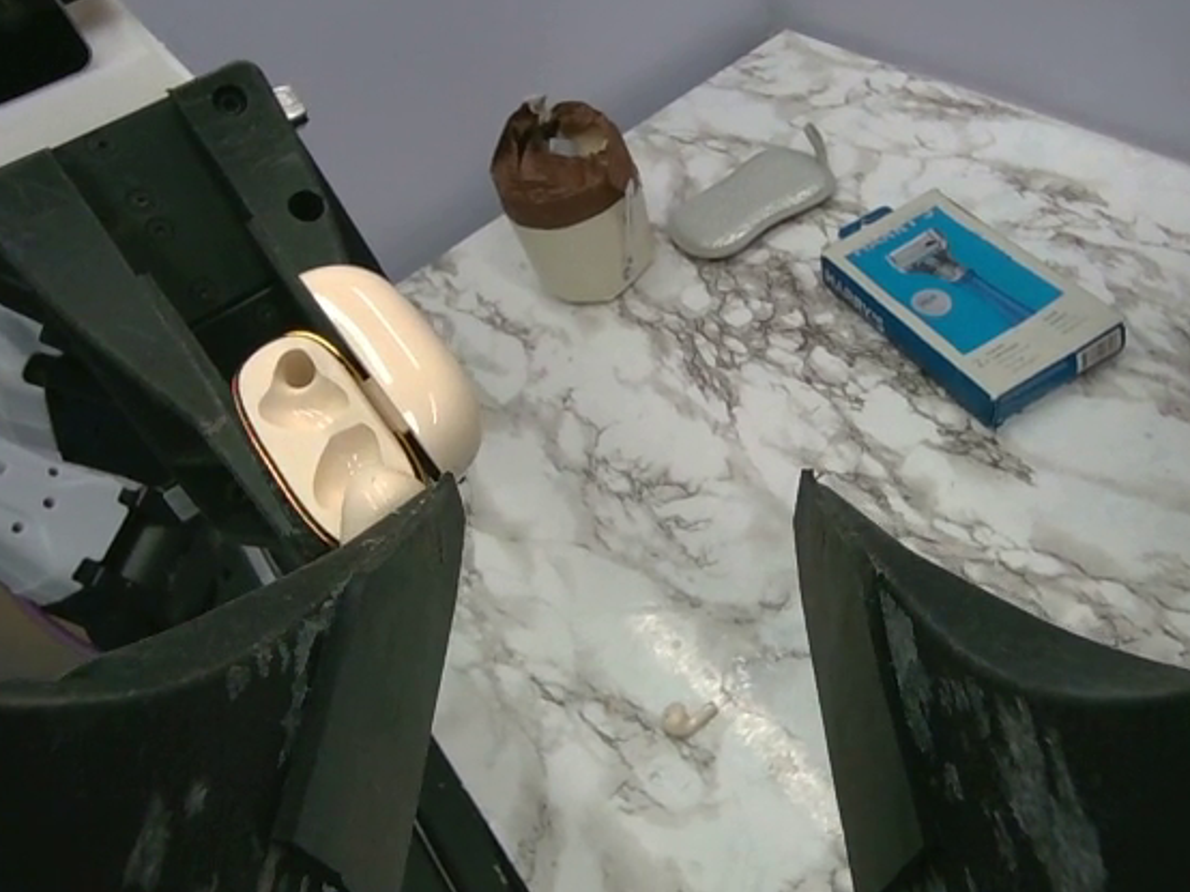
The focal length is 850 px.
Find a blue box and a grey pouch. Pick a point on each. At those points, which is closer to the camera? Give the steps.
Blue box: pixel (971, 301), depth: about 59.6 cm
Grey pouch: pixel (752, 211), depth: about 72.8 cm
Depths: 59.6 < 72.8
Closer: blue box
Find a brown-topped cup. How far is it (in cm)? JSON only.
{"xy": [576, 194], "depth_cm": 64.1}
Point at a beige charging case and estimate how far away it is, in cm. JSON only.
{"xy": [344, 430], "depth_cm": 15.9}
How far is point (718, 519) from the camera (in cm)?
56.3
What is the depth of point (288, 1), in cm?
65.9
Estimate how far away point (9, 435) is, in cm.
33.2
